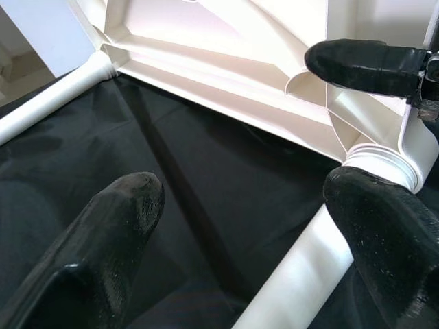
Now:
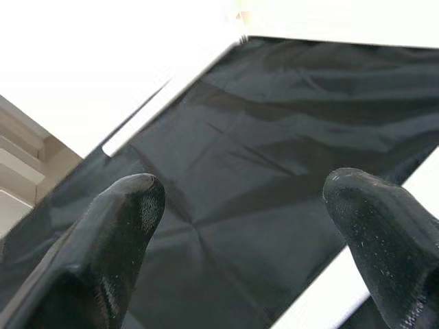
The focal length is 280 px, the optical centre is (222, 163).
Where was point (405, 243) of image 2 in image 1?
on the gripper
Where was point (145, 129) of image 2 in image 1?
hidden
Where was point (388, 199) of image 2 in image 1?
on the gripper
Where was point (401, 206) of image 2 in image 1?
on the gripper
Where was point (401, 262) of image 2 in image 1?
on the gripper
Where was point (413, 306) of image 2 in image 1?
on the gripper
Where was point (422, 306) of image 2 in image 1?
on the gripper
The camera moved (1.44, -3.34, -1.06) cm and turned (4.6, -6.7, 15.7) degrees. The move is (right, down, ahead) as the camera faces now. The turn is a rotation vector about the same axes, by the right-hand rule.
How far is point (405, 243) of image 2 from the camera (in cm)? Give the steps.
Match in image 1: it moves with the camera, so can't triangulate
Depth ≈ 6.2 cm
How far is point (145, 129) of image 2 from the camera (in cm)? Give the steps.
Match in image 1: hidden, so can't triangulate
Depth ≈ 54.7 cm
